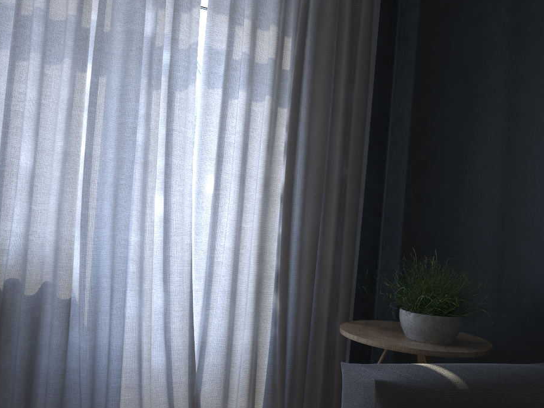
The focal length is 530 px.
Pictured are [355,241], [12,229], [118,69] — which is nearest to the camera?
[12,229]

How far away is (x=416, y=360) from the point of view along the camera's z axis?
2.66 m

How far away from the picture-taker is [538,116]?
7.01 feet

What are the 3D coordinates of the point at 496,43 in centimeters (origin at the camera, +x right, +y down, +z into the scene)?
(100, -72, 239)

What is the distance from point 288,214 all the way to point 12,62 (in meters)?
1.37

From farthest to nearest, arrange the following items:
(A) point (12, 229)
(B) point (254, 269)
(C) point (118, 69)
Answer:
1. (B) point (254, 269)
2. (C) point (118, 69)
3. (A) point (12, 229)

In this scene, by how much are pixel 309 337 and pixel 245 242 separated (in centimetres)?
59

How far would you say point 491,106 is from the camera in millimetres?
2374

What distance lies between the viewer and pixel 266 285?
254cm

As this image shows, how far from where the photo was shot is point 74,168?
2207 millimetres

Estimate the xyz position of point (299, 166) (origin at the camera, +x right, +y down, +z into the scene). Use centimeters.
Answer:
(13, -18, 263)

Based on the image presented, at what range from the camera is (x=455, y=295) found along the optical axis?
77.5 inches

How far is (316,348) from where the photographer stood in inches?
105

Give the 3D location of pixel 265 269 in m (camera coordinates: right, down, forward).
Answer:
(-0.03, 0.32, 2.54)

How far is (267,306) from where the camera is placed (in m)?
2.54

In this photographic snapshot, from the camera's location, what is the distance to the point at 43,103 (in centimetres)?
217

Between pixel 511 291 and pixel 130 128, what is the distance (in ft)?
5.72

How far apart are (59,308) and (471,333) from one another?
1.78m

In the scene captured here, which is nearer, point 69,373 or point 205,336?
point 69,373

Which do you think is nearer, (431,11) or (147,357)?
(147,357)

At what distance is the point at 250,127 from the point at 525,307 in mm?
1421

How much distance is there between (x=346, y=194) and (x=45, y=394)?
167 cm

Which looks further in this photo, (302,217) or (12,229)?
(302,217)
